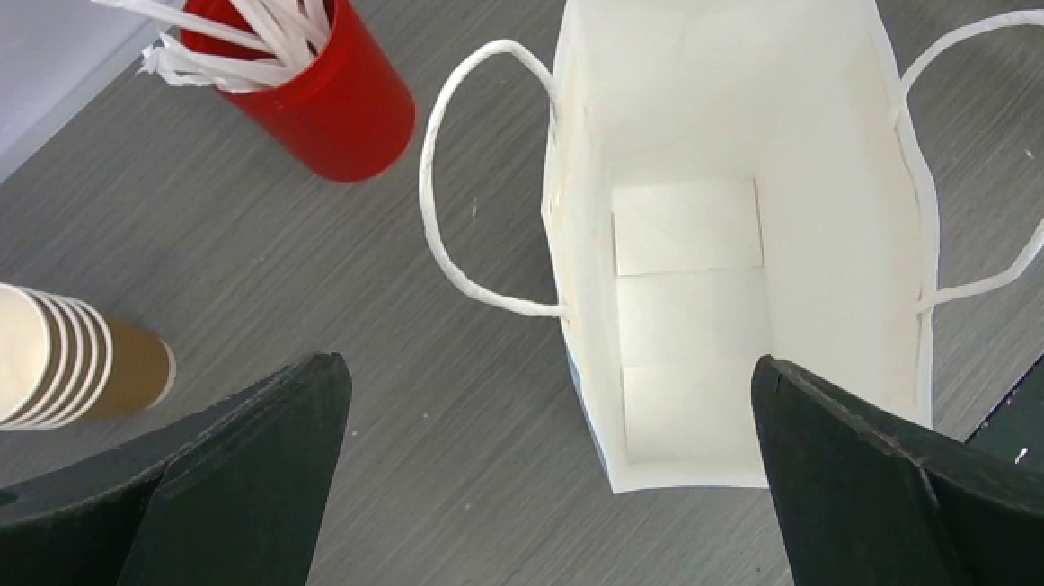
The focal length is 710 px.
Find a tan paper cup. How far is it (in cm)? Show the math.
Pixel: (20, 358)
Opposite edges: (23, 292), (23, 408)
Size in the image = 408 - 292 = 116 px
Actual size ≈ 7.0 cm
Depth = focal length × actual size / size in the image = 710 × 7.0 / 116 = 42.8 cm
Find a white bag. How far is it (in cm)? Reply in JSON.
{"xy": [739, 200], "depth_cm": 53.3}
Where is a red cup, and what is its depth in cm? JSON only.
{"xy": [340, 115], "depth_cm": 48.1}
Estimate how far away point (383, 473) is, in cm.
52.0
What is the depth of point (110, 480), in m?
0.079
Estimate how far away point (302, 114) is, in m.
0.458
